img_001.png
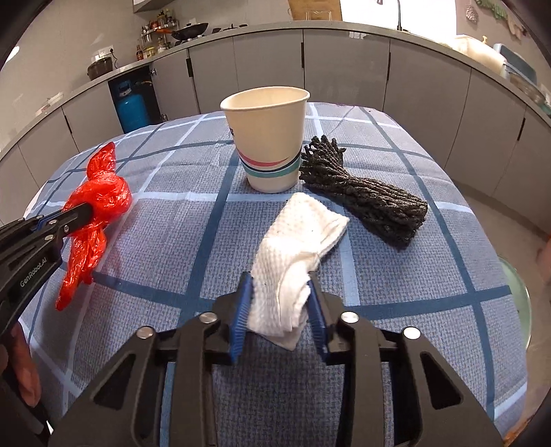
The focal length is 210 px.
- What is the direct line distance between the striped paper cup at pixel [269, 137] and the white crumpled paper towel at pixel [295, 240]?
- 7.9 centimetres
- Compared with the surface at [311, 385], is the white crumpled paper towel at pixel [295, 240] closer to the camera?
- no
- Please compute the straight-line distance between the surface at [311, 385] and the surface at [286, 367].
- 1.8 centimetres
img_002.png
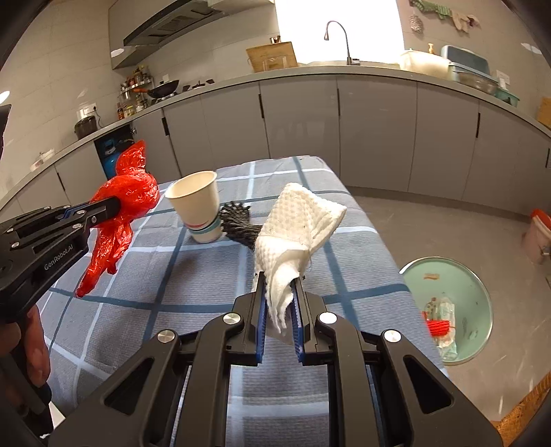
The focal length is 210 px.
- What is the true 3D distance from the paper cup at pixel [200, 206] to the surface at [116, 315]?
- 18.5 centimetres
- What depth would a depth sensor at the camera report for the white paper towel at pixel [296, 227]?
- 13.0 centimetres
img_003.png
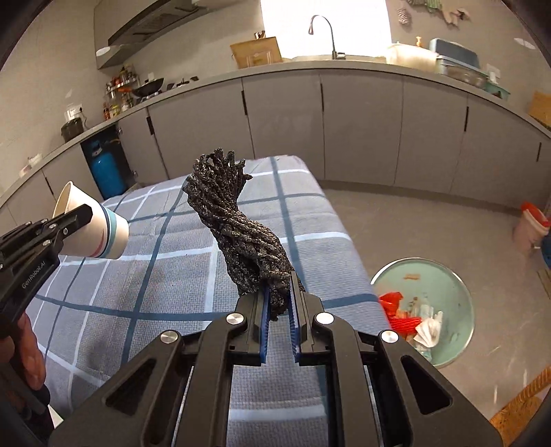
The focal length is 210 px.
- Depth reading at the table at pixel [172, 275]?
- 25.7 centimetres
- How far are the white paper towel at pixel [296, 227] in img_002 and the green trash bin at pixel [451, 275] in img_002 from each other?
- 40.3 centimetres
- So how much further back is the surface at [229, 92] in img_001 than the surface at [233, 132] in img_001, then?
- 99.4 centimetres
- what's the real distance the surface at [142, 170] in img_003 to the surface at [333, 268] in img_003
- 196.1 centimetres
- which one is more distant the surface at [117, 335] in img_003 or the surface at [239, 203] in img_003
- the surface at [239, 203] in img_003
